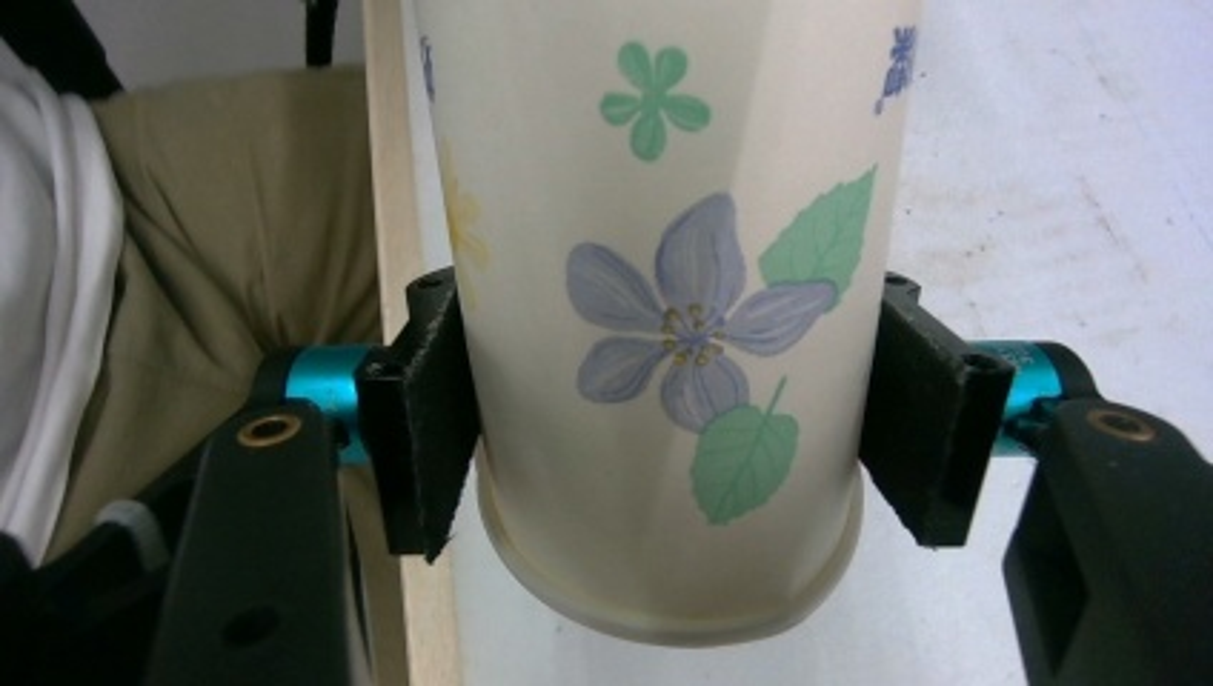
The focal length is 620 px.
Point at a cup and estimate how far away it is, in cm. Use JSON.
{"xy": [668, 132], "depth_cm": 6.1}
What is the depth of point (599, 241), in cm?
6.7
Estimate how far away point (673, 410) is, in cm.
7.4
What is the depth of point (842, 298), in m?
0.07
